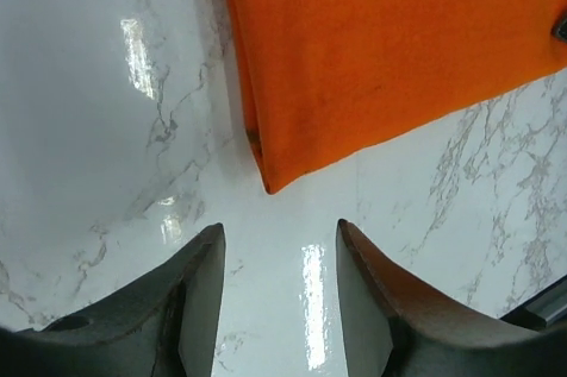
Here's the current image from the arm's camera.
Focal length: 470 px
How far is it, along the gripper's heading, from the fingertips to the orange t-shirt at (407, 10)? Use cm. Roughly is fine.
8 cm.
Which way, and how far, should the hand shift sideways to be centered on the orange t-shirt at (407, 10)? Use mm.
48 mm right.
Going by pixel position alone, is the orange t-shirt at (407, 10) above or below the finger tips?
Above.
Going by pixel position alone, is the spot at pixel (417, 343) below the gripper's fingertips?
Yes.
